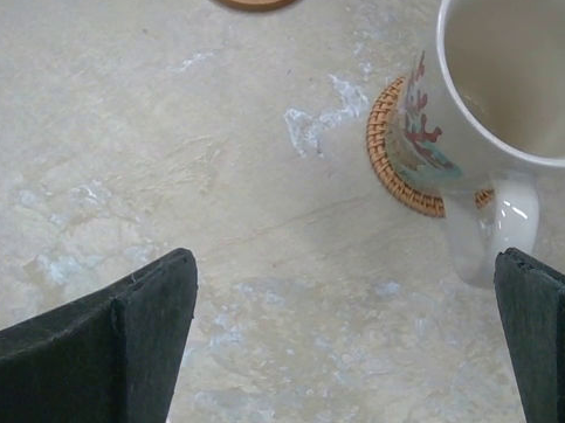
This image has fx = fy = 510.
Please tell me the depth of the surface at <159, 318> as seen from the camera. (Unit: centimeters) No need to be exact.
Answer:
12 centimeters
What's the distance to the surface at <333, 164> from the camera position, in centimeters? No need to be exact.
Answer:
32 centimeters
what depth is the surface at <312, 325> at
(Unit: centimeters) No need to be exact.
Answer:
31 centimeters
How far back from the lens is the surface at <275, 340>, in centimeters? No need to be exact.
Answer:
31 centimeters
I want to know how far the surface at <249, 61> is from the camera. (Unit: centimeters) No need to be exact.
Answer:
33 centimeters
